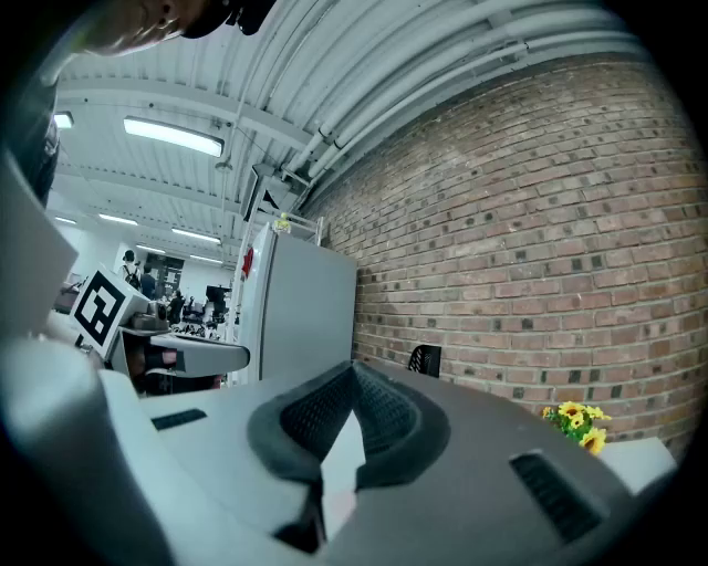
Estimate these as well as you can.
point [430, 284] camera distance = 0.69 meters
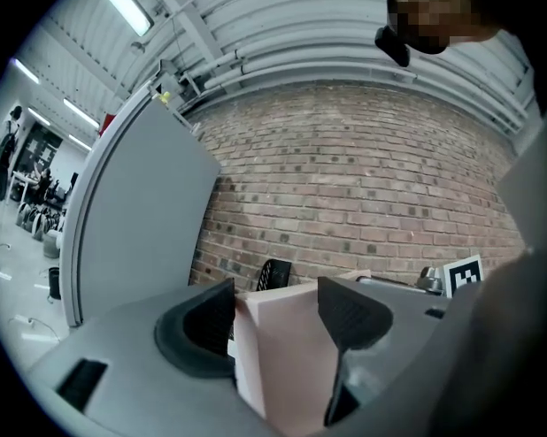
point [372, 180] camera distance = 0.51 meters
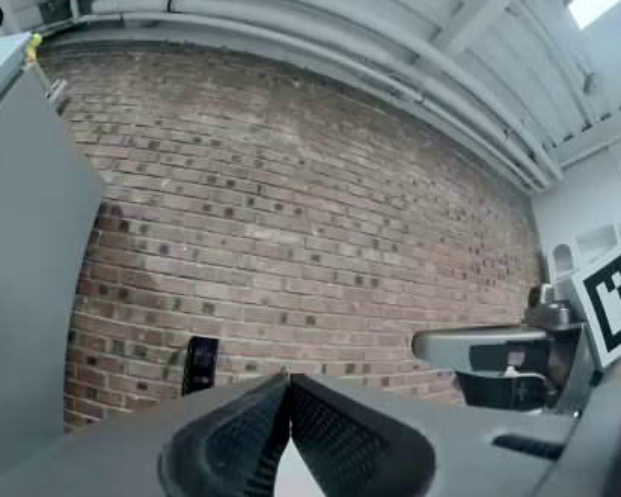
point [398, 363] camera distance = 0.89 meters
